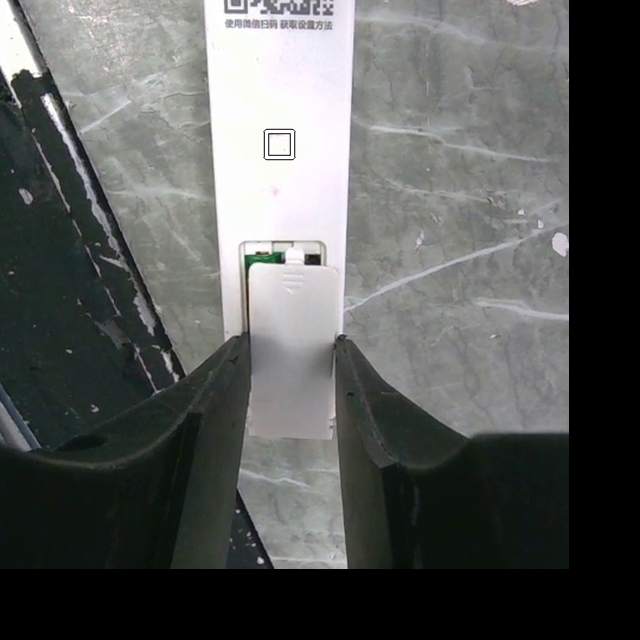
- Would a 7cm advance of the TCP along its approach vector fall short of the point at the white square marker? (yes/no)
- no
